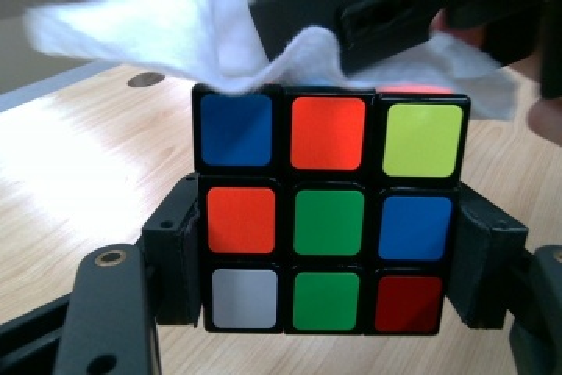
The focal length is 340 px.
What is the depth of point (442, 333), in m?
0.167
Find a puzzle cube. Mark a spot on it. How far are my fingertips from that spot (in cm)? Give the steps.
Where the fingertips would meet: at (310, 193), depth ≈ 11.2 cm
Puzzle cube: at (328, 211), depth ≈ 8.1 cm
Forward = object depth - fingertip depth = 8.1 - 11.2 = -3.1 cm
Right of the fingertips ≈ 0.2 cm
Down from the fingertips ≈ 0.4 cm
Distance = √(forward² + right² + down²) = √((-3.1)² + 0.2² + 0.4²) = 3.1 cm
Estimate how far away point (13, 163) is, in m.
0.315
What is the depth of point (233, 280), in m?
0.085
